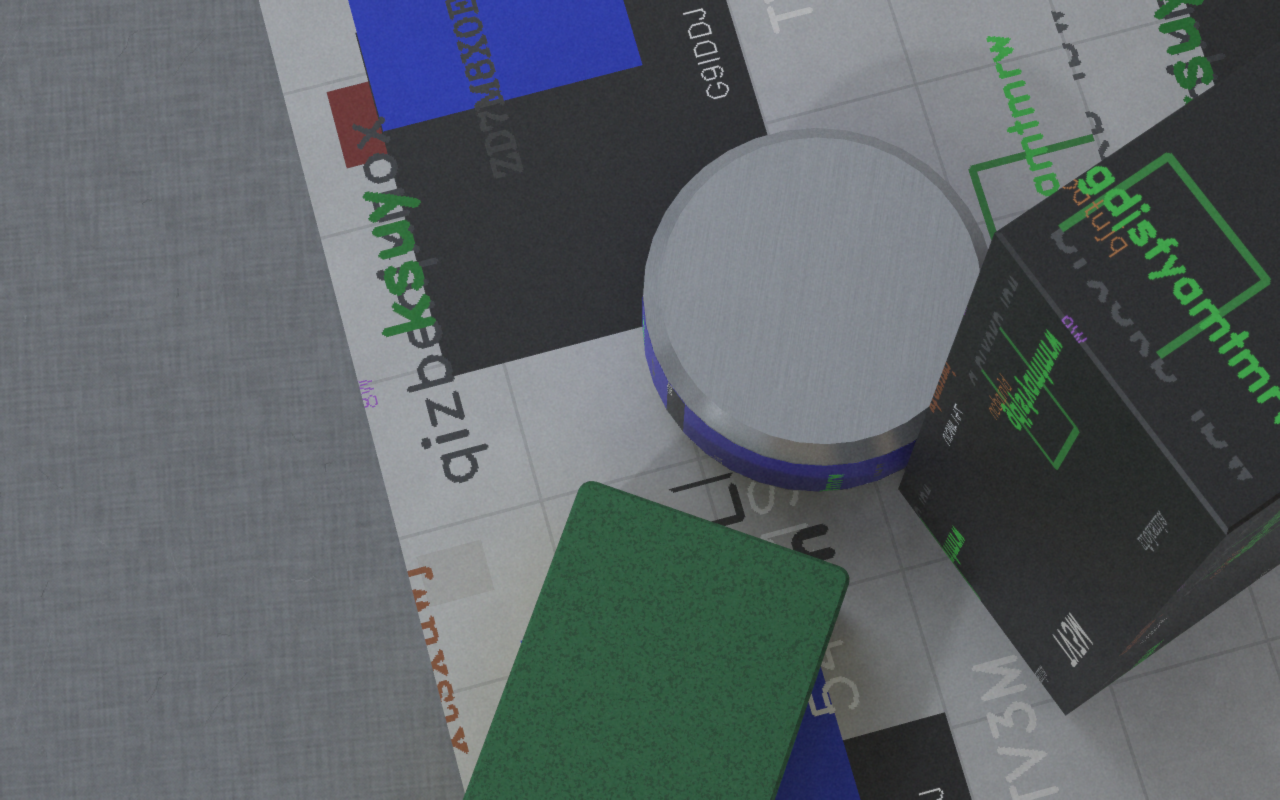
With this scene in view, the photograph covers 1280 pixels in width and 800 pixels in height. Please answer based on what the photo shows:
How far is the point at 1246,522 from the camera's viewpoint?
0.511 m

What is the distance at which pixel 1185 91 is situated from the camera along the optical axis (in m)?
0.740

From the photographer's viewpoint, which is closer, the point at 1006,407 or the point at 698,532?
the point at 1006,407

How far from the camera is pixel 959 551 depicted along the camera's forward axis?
0.692 meters

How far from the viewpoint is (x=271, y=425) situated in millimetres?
716

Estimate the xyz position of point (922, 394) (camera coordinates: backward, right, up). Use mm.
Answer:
(-681, 67, 1)

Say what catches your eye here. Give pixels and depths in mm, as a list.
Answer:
- can [808,305]: 687 mm

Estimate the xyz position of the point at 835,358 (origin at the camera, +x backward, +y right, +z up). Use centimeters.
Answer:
(-68.4, 4.6, 1.0)

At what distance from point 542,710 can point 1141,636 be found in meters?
0.139

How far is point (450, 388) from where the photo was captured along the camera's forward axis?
71.8 cm

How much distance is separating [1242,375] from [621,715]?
0.645 ft

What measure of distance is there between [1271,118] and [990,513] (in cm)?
14.4

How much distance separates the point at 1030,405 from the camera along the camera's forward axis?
0.567 m

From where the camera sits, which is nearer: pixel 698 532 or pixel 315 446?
pixel 698 532

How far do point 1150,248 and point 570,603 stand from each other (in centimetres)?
19.4

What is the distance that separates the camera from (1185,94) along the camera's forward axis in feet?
2.427

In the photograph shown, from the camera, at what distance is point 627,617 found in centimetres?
66.4

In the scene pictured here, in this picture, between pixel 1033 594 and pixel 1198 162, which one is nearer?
pixel 1198 162
